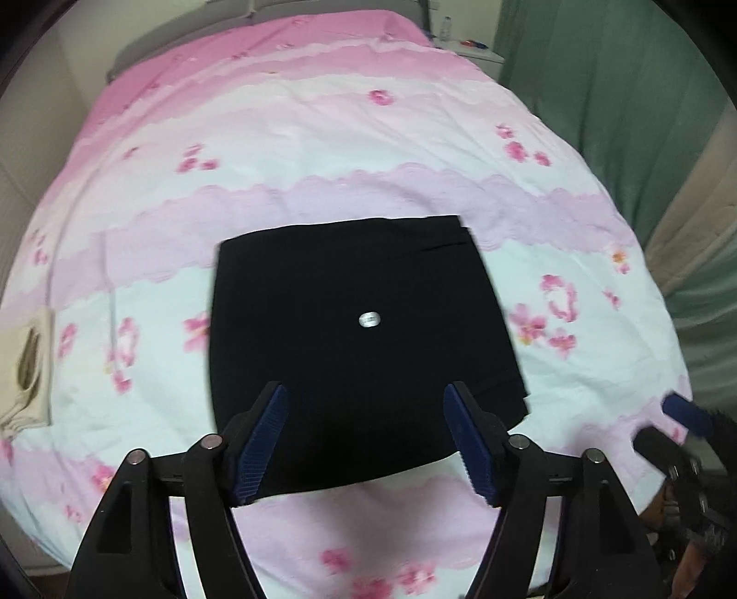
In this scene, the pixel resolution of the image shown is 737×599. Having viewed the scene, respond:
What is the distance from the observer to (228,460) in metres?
0.067

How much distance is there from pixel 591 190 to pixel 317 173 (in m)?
0.483

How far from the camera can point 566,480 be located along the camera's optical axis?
5.7 centimetres

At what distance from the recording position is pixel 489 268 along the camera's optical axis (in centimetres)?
31.9

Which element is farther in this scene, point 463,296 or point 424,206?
point 424,206

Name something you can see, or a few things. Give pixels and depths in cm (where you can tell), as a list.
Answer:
- small silver tag (370, 319): 27.4 cm
- black pants (359, 350): 26.4 cm
- green curtain (622, 92)

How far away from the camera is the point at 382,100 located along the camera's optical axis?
422 millimetres

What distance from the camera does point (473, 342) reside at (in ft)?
0.883

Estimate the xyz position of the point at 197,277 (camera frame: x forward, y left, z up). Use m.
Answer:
(0.301, 0.205, 0.045)

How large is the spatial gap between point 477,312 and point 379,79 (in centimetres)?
54.9

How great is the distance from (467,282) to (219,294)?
0.267 meters

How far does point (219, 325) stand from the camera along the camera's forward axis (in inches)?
10.56

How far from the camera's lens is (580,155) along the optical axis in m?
0.421

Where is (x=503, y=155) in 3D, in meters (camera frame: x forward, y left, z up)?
(0.379, -0.229, 0.265)

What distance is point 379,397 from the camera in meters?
0.251

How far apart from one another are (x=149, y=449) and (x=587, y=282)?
61.1cm

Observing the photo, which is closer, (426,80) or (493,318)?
(493,318)
